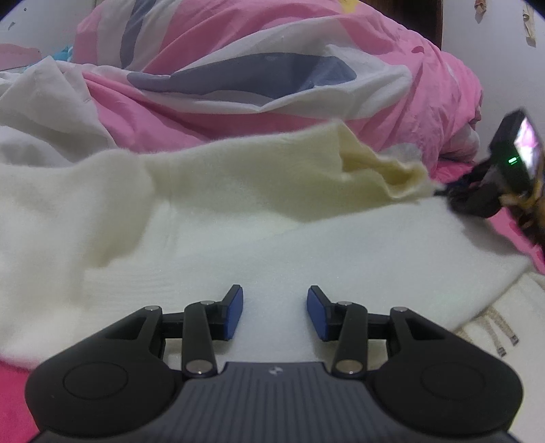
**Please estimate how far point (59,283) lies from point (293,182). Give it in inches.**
approx. 8.4 inches

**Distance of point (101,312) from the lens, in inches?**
approx. 5.1 inches

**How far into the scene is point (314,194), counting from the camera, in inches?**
approx. 9.6 inches

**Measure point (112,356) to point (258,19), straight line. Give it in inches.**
approx. 12.0 inches

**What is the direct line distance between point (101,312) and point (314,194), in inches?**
approx. 8.2 inches

